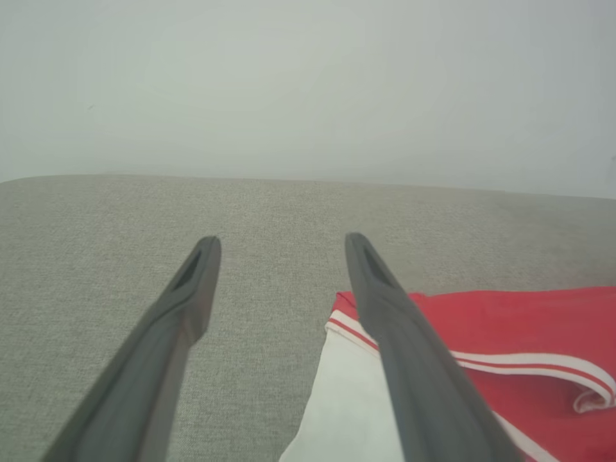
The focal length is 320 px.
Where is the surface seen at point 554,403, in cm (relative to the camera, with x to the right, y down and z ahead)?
(15.2, 10.7, 19.4)

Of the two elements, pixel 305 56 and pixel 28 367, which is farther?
pixel 305 56

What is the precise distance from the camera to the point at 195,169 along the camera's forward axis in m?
0.608

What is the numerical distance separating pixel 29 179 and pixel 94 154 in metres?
0.186

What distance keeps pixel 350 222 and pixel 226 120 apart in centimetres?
34.1

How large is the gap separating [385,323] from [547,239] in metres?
0.386

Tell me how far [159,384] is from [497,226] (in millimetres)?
410

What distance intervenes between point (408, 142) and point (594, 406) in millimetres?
506

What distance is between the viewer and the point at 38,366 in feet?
0.637

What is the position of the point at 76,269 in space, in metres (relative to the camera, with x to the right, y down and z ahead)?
(-0.202, 0.034, 0.262)

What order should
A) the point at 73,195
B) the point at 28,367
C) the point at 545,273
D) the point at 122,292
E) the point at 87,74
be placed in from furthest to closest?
the point at 87,74, the point at 73,195, the point at 545,273, the point at 122,292, the point at 28,367

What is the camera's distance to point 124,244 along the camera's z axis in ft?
0.966

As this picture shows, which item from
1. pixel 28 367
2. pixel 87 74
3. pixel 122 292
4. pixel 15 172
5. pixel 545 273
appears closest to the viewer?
pixel 28 367

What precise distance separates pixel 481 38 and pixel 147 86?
569 millimetres

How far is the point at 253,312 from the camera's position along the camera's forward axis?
0.243 metres

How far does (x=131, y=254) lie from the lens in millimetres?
283

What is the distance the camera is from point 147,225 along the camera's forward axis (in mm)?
322

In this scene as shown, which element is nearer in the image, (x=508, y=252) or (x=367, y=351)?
(x=367, y=351)

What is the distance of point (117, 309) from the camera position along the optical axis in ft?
0.767

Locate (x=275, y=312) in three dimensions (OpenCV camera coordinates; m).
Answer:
(-0.026, 0.063, 0.246)

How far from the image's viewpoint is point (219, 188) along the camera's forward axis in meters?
0.419

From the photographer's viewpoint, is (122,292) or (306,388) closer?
(306,388)

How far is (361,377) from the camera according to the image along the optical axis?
210 millimetres
